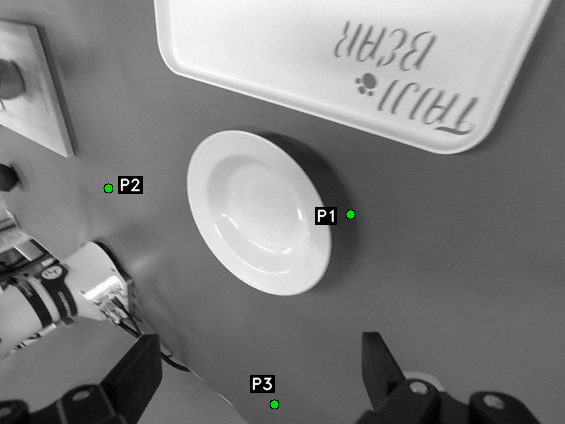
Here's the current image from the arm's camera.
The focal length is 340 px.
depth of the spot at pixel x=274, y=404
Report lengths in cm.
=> 65.7cm.
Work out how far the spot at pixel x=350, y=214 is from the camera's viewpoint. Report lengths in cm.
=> 37.6cm.
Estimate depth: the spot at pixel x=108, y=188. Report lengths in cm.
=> 68.4cm.
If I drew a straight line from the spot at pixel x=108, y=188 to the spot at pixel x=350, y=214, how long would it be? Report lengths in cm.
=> 52.9cm.
